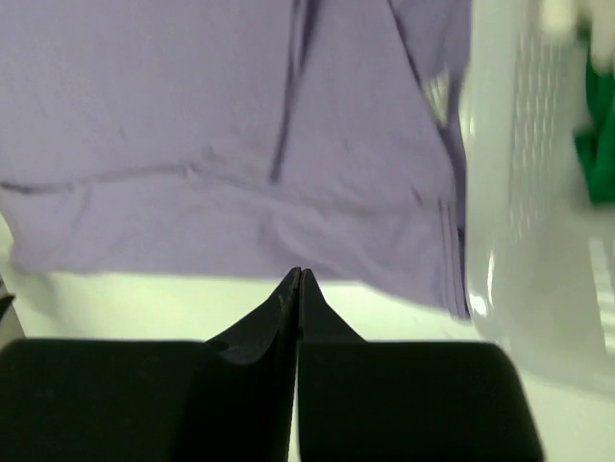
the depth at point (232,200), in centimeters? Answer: Approx. 32.9 centimeters
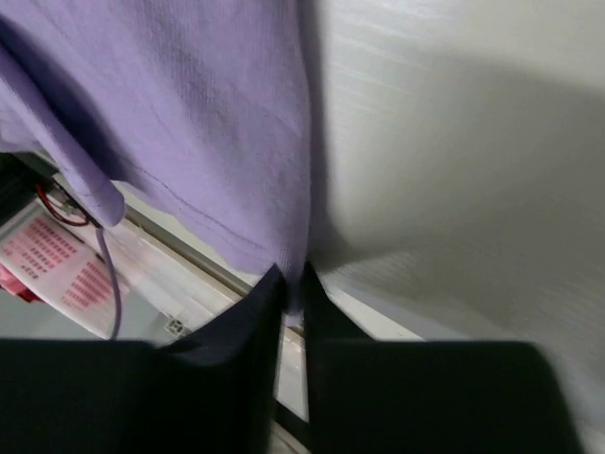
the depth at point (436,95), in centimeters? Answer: Approx. 6.2 centimeters
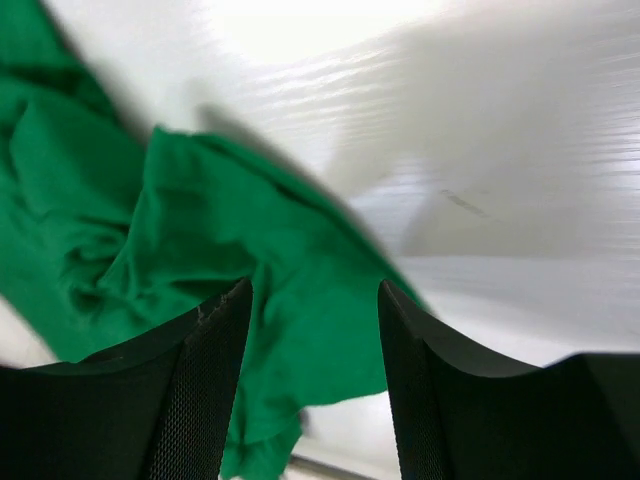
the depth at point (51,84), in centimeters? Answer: Approx. 17.0 centimeters
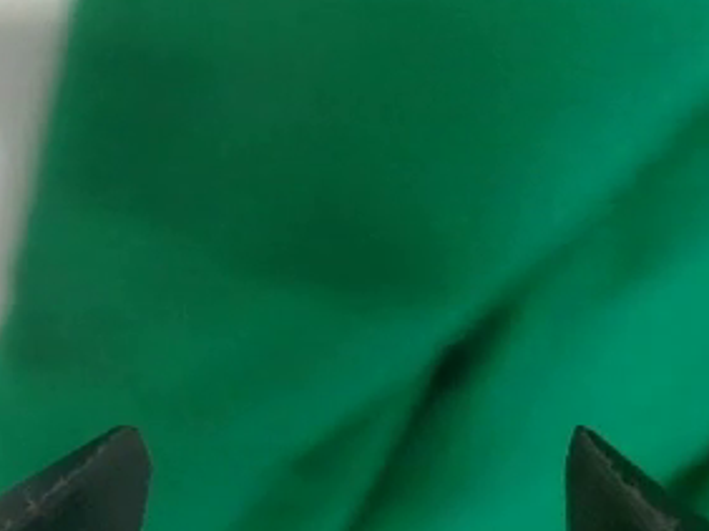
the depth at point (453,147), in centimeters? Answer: Approx. 16.3 centimeters
